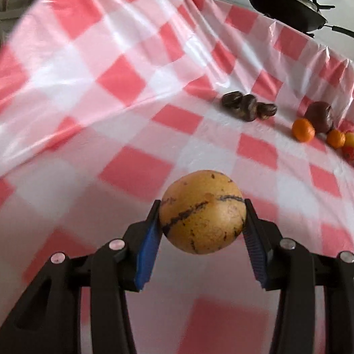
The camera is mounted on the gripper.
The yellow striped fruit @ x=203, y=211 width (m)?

0.043 m

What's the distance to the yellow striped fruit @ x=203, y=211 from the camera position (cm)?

8.9 cm

